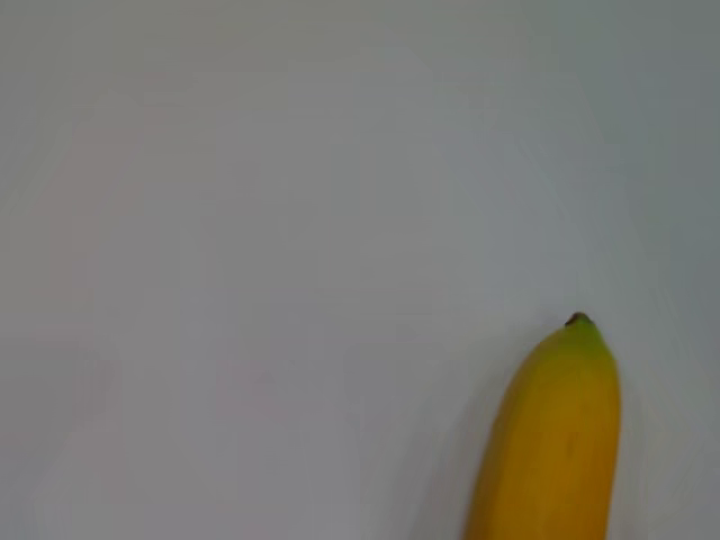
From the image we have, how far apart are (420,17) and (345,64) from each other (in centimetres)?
6.3

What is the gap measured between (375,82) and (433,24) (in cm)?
6.6

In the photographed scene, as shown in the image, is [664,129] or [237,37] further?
[237,37]

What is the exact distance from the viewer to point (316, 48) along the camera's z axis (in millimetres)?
377

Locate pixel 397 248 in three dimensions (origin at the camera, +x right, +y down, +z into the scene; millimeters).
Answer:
(19, -10, 282)

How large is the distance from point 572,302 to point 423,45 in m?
0.185

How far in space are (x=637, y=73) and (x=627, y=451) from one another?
0.717 feet

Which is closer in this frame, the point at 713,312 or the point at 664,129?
the point at 713,312

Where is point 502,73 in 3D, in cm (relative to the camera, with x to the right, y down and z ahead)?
(7.8, -10.4, 36.1)

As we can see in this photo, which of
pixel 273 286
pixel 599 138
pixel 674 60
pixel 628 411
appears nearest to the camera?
pixel 628 411

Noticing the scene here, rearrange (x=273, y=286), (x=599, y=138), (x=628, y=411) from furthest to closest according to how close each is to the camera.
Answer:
(x=599, y=138), (x=273, y=286), (x=628, y=411)

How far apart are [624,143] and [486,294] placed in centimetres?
11.4

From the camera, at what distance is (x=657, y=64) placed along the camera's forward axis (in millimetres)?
364

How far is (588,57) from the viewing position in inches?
14.53

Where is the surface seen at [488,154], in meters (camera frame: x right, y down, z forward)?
(0.063, -0.055, 0.317)

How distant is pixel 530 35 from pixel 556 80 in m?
0.043

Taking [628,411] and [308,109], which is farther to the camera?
[308,109]

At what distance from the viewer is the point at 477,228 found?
0.288 metres

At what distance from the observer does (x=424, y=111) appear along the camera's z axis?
33.9 cm

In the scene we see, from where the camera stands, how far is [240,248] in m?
0.286

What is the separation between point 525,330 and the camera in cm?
25.7

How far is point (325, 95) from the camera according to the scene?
1.148 feet

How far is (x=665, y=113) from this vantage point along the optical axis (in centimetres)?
33.8
